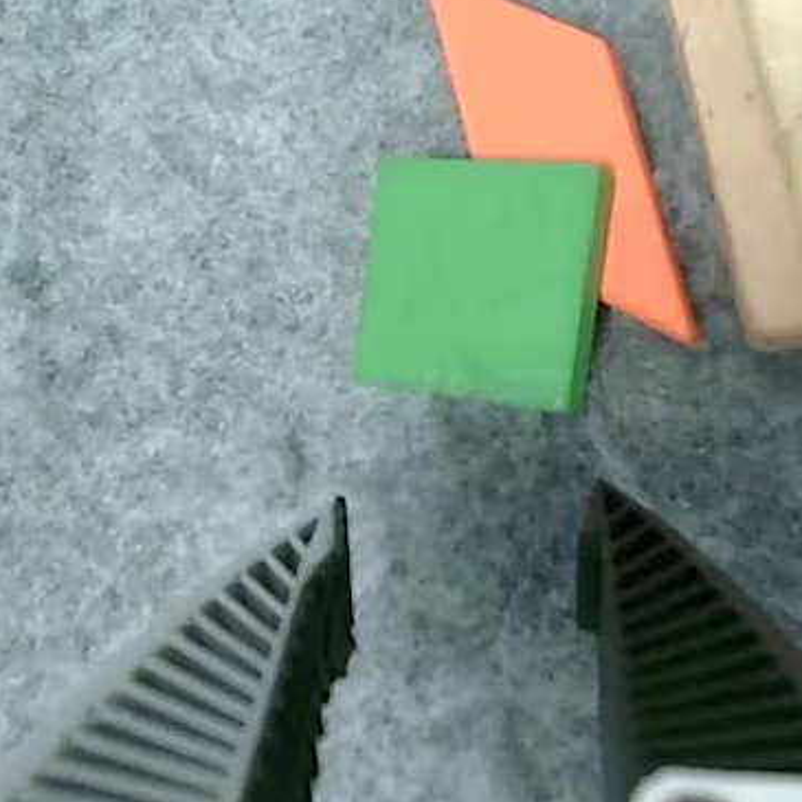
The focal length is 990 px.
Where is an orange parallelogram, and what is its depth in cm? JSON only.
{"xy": [541, 84], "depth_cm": 15.4}
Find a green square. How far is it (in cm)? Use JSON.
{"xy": [486, 247], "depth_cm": 14.4}
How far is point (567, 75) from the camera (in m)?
0.153
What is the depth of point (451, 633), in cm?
14.3
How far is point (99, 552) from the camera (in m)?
0.159
